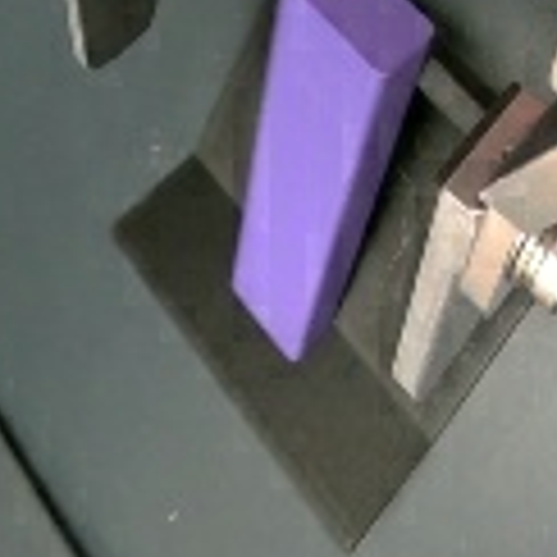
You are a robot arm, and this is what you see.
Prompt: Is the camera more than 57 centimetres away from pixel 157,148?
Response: no

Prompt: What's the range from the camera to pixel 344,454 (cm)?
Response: around 23.6 centimetres

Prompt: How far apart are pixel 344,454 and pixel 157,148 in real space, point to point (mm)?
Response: around 123 millimetres

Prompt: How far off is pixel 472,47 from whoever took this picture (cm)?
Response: around 23.2 centimetres

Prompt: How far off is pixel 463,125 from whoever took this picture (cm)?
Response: around 17.7 centimetres

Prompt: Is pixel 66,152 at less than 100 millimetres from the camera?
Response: no

